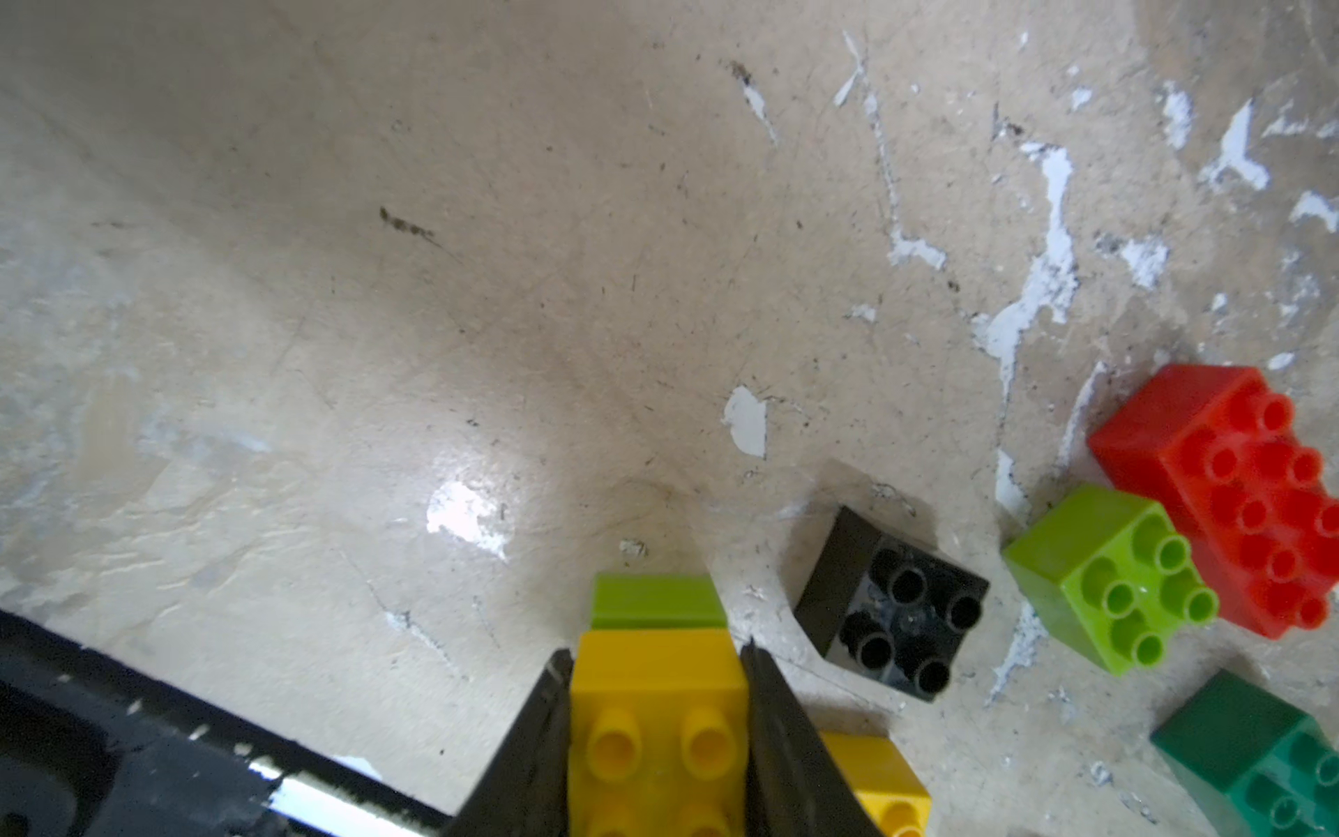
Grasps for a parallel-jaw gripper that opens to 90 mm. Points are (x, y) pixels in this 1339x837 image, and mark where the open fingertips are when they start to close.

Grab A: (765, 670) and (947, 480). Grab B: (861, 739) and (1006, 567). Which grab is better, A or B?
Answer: A

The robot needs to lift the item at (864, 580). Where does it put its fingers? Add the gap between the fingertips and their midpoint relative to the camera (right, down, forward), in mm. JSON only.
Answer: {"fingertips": [[792, 670], [951, 502]], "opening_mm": 59, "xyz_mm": [55, 44, 124]}

